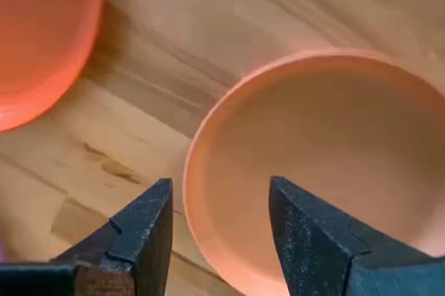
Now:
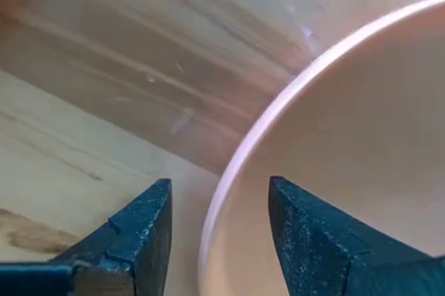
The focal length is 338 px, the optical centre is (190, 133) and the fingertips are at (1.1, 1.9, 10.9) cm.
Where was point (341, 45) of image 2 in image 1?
[250, 76]
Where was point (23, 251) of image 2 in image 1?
[105, 173]
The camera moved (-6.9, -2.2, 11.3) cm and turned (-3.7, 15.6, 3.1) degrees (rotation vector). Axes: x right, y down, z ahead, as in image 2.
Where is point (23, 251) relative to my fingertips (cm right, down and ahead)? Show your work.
Match in image 1: (105, 173)
Lens distortion: small
Corrected for the turn = (105, 173) rotated by (3.7, -15.6, -3.1) degrees = (0, 162)
Disparity in y = 162 - 251 = -89 px
Pixels from centre = 162 - 133 = 29 px
Depth = (focal length * move down - pixels from centre * move ahead) / disparity = (338 * (-2.2) - 29 * 11.3) / (-89) = (-743.6 - 327.7) / (-89) = -1071.3 / (-89) = 12.0 cm
Right of the camera = (x - centre x) * depth / focal length = (23 - 190) * 12.0 / 338 = -5.9 cm
Down from the camera = (y - centre y) * depth / focal length = (251 - 133) * 12.0 / 338 = 4.2 cm
From the fingertips = (right, down, depth) - fingertips = (-5.9, 4.2, 12.0) - (1.1, 1.9, 10.9) = (-7.0, 2.3, 1.1) cm
Between the fingers? no
